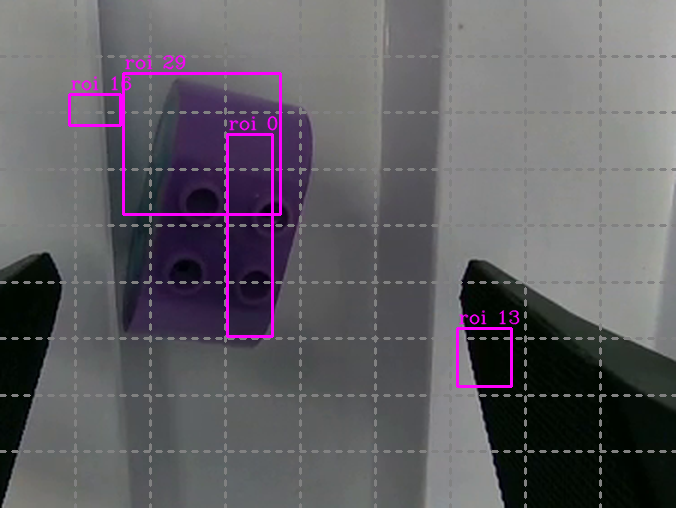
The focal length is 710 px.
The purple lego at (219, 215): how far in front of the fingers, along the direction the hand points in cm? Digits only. 1.2
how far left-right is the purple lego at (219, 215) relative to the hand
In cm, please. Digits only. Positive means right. -0.8
